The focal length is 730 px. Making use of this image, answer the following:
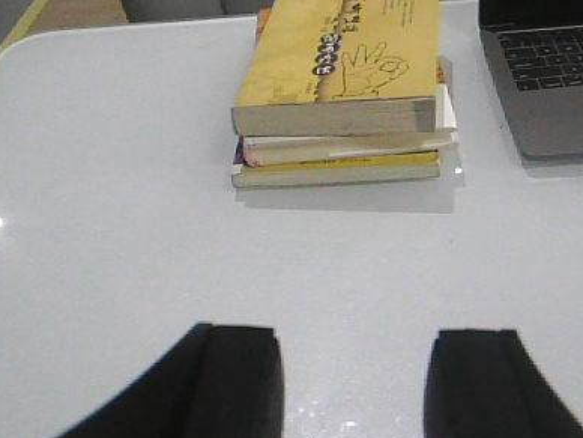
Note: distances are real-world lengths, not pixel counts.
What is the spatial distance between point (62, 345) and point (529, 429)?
15.98 inches

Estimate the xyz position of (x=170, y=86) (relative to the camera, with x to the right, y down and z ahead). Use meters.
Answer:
(-0.110, -0.121, 0.686)

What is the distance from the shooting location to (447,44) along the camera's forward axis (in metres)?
0.688

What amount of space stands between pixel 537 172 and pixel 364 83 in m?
0.141

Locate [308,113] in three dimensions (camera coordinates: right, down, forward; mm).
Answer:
(12, -74, 516)

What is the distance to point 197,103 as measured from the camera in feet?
2.162

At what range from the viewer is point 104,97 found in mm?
686

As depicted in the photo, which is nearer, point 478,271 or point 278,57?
point 478,271

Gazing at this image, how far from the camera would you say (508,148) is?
1.801 feet

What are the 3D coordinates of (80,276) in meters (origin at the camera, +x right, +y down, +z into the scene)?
(-0.138, 0.037, 0.502)

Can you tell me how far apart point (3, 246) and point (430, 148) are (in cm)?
30.8

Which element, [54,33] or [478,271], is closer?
[478,271]

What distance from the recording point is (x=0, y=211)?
569 mm

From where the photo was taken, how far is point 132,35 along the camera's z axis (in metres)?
0.777

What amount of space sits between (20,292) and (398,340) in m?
0.249

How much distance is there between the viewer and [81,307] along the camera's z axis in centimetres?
47.8

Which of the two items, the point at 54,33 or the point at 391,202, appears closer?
the point at 391,202

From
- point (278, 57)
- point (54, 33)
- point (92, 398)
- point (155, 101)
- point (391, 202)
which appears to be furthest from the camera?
point (54, 33)

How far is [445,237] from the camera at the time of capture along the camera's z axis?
1.584ft

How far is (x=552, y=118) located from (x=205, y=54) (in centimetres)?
34.2

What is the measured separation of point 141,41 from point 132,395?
27.96 inches

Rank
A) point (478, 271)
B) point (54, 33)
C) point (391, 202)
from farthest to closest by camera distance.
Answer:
point (54, 33) > point (391, 202) > point (478, 271)

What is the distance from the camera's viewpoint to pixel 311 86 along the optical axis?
0.529 meters
